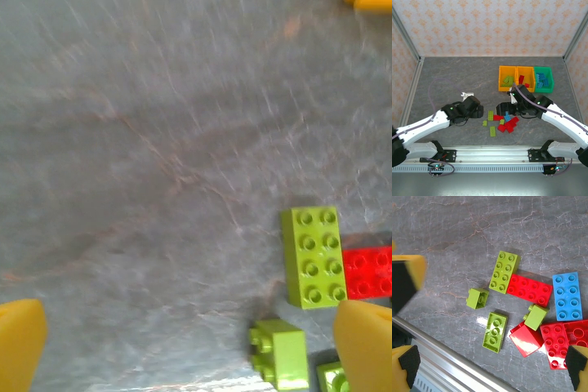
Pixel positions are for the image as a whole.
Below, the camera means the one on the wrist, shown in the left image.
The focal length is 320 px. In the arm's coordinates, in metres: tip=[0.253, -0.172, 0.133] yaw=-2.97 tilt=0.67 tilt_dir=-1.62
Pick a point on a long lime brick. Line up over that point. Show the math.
Long lime brick: at (313, 255)
Where the gripper would land: (160, 286)
Offset right in the image ≈ 0.096 m
Offset up in the image ≈ 0.018 m
Image right, in the arm's axes = (cos(yaw), sin(yaw)) = (cos(-2.97), sin(-2.97)) = (-0.985, -0.171)
Image up, in the arm's axes = (-sin(yaw), cos(yaw)) = (0.171, -0.985)
Move = offset right × image right + offset up × image up = 0.096 × (-0.985, -0.171) + 0.018 × (0.171, -0.985) = (-0.091, -0.034) m
Goal = tip + move = (0.253, -0.172) + (-0.091, -0.034) = (0.162, -0.206) m
Length of the move = √((-0.091)² + (-0.034)²) = 0.097 m
Lined up already (within 0.02 m)? 0.097 ≥ 0.02, so no
